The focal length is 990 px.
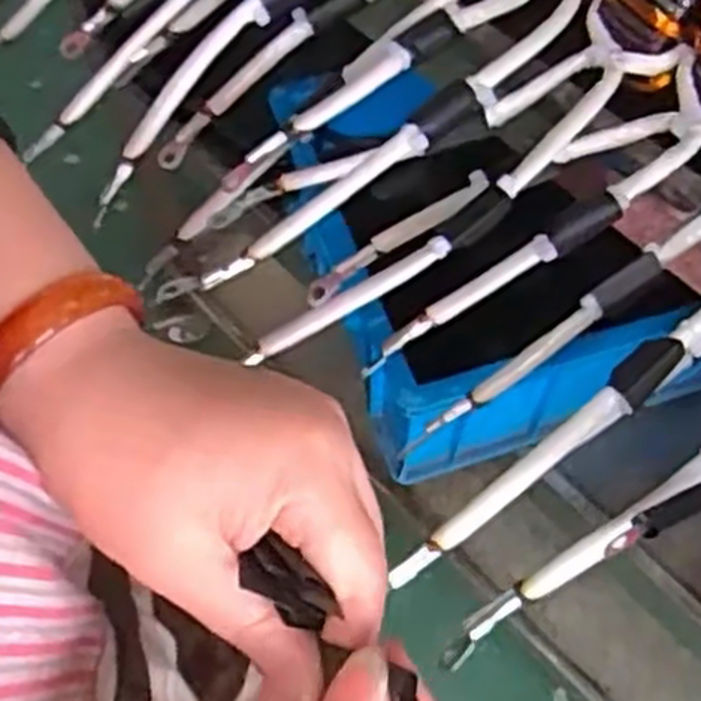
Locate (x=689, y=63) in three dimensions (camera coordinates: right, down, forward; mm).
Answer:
(153, -130, 429)

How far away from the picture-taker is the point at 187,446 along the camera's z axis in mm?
267

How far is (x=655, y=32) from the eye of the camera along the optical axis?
423 mm

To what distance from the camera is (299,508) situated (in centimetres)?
27.1

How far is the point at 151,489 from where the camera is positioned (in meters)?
0.271

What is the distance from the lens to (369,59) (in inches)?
17.87

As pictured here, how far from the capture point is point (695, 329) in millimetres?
368

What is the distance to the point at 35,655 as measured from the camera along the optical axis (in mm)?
286

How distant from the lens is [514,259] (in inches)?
16.43

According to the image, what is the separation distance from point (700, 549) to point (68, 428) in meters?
0.635

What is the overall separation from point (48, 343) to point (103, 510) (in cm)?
5.0

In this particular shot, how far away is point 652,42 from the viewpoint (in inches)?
16.78

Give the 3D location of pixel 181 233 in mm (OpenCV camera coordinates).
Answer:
(-82, -59, 494)

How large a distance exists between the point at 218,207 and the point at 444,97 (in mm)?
114

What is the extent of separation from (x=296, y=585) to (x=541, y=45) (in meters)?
0.286

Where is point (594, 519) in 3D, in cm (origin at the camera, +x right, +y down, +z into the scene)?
(19.7, 13.4, 79.2)
